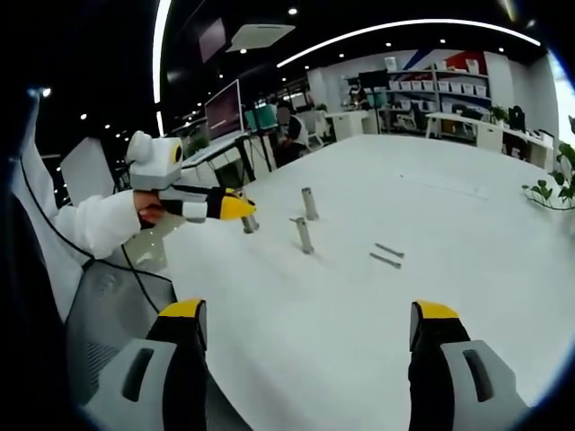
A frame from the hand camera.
**The point at (x=311, y=222) or the point at (x=187, y=295), which one's closer?**
the point at (x=187, y=295)

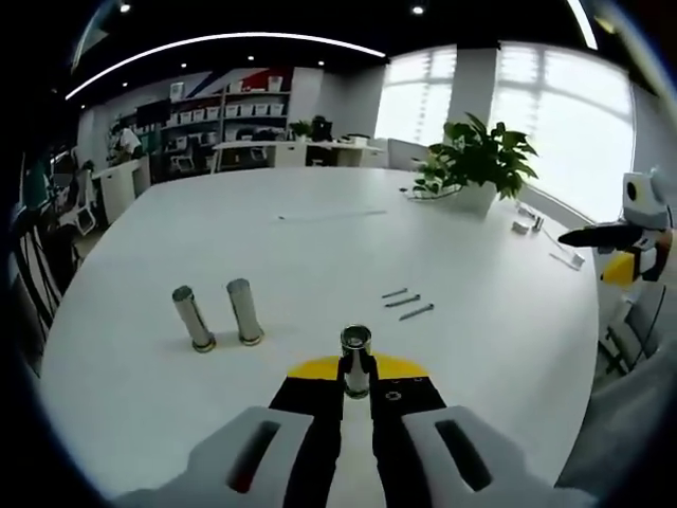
**The point at (x=302, y=83) or the point at (x=469, y=322), which one's closer?**
the point at (x=469, y=322)

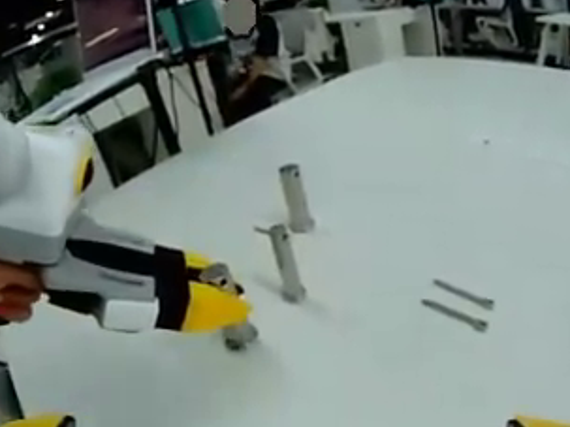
**The point at (x=96, y=55) or the point at (x=253, y=275), which one's closer?**
the point at (x=253, y=275)

